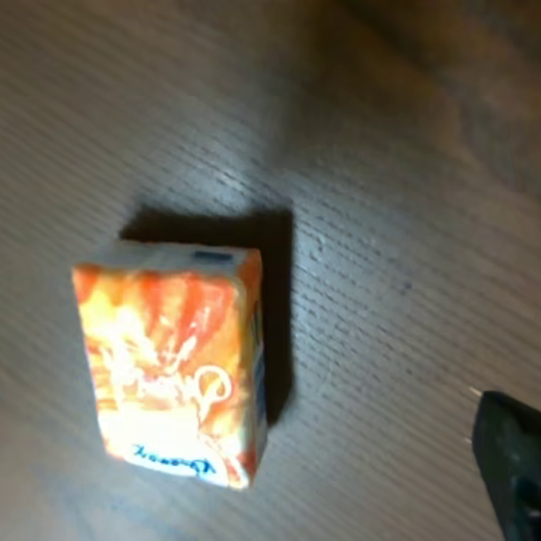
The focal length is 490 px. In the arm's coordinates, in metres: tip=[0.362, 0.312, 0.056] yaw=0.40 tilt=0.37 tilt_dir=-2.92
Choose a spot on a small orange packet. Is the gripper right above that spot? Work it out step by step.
Small orange packet: at (167, 295)
Where the gripper would land: (288, 315)
Offset right in the image ≈ -0.027 m
Offset up in the image ≈ 0.014 m
Image right, in the arm's axes = (cos(yaw), sin(yaw)) = (cos(0.40), sin(0.40)) = (0.921, 0.389)
Image up, in the arm's axes = (-sin(yaw), cos(yaw)) = (-0.389, 0.921)
Move = offset right × image right + offset up × image up = -0.027 × (0.921, 0.389) + 0.014 × (-0.389, 0.921) = (-0.030, 0.002) m
Goal = tip + move = (0.362, 0.312) + (-0.030, 0.002) = (0.332, 0.314) m
Distance to move = √((-0.030)² + 0.002²) = 0.030 m
Lined up (within 0.02 m)? 0.030 ≥ 0.02, so no
